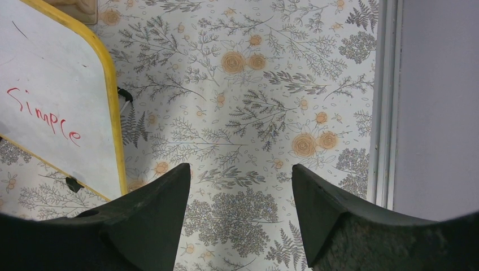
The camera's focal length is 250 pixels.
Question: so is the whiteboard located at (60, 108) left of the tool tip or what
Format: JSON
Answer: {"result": true}

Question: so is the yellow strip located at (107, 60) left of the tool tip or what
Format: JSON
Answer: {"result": true}

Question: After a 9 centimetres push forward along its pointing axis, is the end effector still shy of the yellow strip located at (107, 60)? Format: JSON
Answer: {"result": false}

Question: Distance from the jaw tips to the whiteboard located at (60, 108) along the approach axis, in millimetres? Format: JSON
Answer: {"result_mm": 86}

